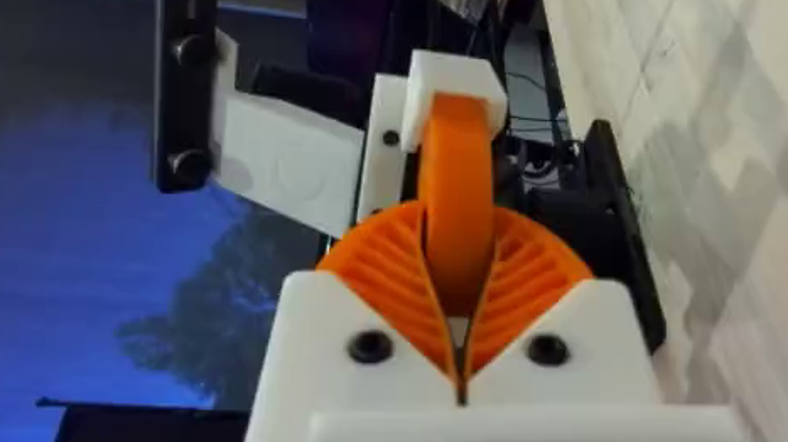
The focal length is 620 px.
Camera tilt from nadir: 86°
